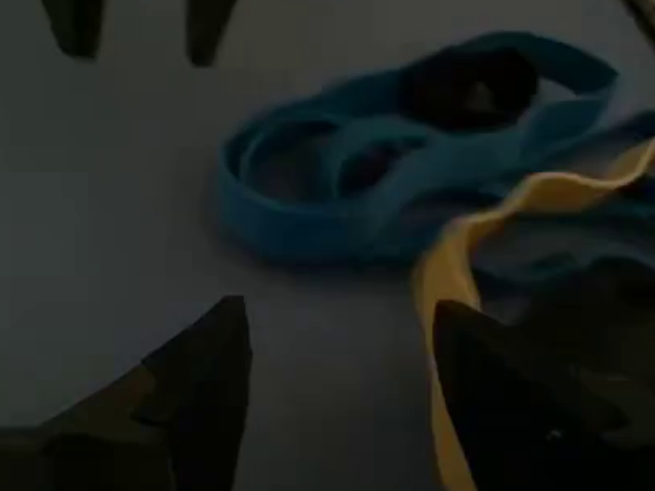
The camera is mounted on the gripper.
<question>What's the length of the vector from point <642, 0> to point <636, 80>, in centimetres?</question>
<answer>About 6.8 cm apart.</answer>
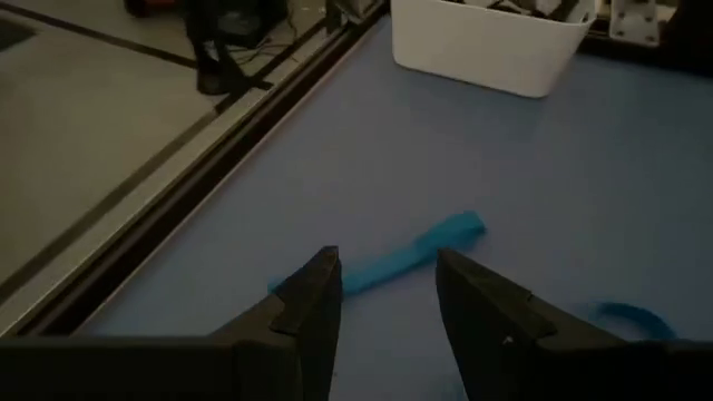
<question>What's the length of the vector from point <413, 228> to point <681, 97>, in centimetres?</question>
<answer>About 33.2 cm apart.</answer>
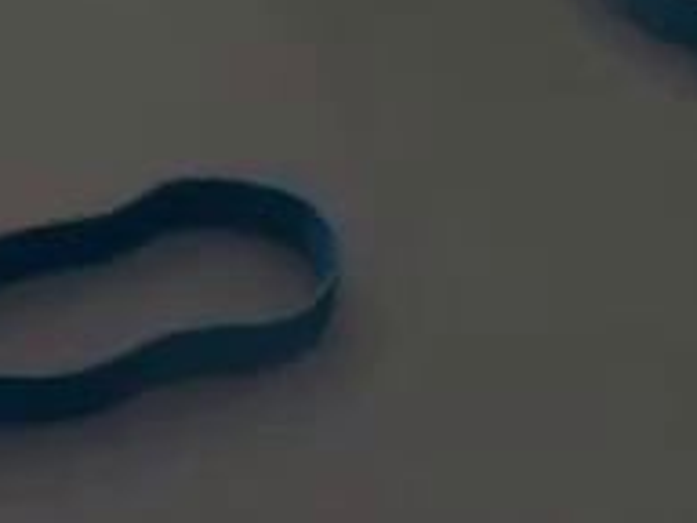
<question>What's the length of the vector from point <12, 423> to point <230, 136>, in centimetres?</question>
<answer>About 10.1 cm apart.</answer>
